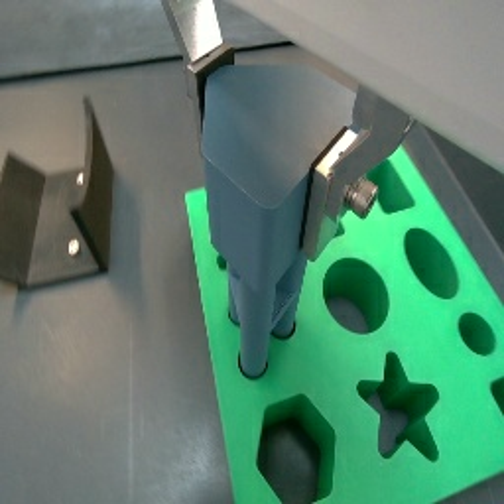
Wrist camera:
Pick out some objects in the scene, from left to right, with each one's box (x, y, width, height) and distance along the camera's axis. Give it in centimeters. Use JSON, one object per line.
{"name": "black metal bracket", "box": [0, 98, 114, 189], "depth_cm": 33.1}
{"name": "green shape sorting board", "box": [187, 150, 317, 354], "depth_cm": 23.0}

